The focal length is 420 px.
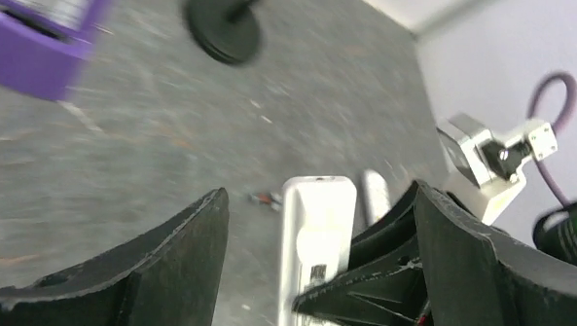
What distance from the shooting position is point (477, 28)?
0.935 m

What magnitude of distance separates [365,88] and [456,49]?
36.8 cm

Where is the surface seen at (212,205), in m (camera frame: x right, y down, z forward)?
(-0.023, 0.013, 0.131)

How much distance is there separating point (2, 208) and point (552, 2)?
977 mm

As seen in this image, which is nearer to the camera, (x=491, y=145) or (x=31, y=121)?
(x=491, y=145)

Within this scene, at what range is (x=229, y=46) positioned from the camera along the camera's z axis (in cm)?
52.9

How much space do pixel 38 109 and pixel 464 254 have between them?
380 millimetres

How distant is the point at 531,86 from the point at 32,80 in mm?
866

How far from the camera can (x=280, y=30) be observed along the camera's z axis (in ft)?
2.088

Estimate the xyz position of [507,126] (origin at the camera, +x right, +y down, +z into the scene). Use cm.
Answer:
(47.1, -7.7, 85.6)

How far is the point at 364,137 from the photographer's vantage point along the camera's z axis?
2.276ft

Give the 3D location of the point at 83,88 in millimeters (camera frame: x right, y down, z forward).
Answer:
(-189, -70, 404)

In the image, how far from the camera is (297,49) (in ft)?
2.133

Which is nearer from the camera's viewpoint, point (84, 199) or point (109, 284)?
point (109, 284)

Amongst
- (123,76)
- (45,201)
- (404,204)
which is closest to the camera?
(404,204)

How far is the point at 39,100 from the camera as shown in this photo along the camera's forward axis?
37.5 cm

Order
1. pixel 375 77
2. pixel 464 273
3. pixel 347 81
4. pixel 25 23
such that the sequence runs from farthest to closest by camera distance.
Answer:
pixel 375 77 > pixel 347 81 > pixel 25 23 > pixel 464 273

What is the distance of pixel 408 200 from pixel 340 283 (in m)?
0.079

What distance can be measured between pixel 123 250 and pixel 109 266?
0.035ft

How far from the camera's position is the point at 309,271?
0.921 feet

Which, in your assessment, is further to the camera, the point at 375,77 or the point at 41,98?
the point at 375,77

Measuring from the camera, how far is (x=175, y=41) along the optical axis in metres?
0.494

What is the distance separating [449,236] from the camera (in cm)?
10.8
